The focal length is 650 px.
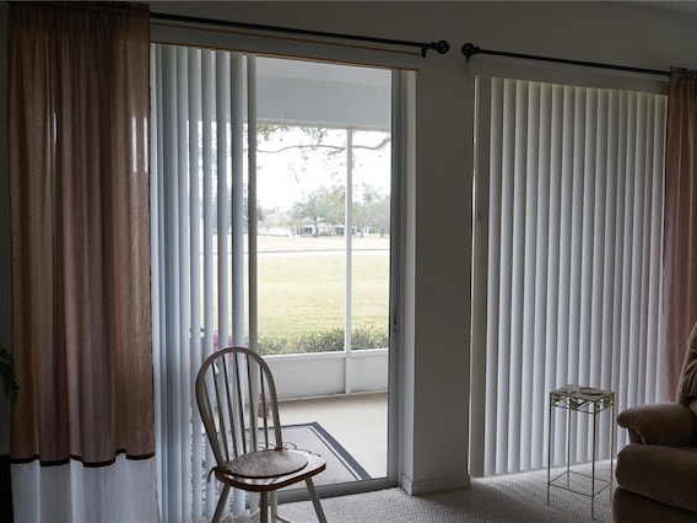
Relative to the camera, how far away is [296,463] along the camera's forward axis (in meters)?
2.59

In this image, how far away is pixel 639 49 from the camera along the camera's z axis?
3.62 metres

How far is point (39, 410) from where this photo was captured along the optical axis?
2640 millimetres

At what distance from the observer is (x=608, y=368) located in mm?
3713

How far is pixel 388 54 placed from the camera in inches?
124

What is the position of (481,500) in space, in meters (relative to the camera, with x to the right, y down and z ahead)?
(0.68, 1.22, 3.28)

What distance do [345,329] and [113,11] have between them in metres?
2.31

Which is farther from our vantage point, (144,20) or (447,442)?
(447,442)

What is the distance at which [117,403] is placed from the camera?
271 cm

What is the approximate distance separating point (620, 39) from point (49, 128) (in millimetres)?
2970

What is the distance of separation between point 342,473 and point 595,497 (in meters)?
1.34

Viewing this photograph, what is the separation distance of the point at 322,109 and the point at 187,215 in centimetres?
122

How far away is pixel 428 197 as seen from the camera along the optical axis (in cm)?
328

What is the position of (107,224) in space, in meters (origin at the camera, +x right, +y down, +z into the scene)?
(-1.00, -0.15, 2.70)

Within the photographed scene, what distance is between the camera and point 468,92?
10.9 feet

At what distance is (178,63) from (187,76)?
0.07 meters

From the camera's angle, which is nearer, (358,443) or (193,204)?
(193,204)

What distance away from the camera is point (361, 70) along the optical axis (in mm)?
3577

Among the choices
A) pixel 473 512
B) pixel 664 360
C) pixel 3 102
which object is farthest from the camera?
pixel 664 360

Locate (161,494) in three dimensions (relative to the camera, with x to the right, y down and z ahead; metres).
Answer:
(-0.85, 1.06, 2.97)

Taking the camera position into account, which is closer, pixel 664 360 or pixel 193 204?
pixel 193 204

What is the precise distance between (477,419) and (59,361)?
6.85 ft

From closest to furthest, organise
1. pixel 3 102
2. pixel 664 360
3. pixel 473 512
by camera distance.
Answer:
pixel 3 102, pixel 473 512, pixel 664 360
